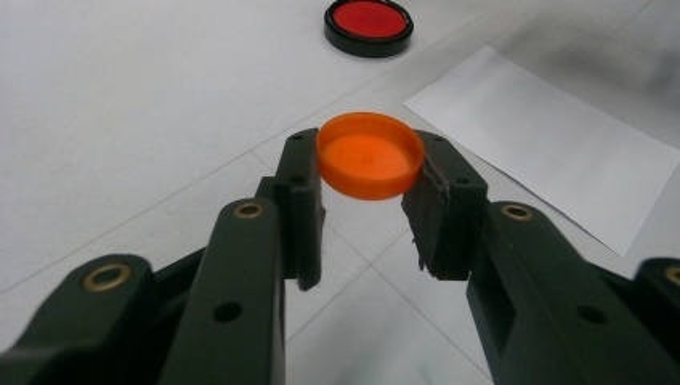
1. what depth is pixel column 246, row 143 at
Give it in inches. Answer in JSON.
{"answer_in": 7.8}
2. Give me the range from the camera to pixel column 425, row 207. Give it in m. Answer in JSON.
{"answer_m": 0.096}
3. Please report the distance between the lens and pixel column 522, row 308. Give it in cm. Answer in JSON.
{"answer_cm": 6.2}
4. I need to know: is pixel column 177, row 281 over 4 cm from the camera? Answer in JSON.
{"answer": true}
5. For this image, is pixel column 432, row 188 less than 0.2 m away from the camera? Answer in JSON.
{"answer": true}
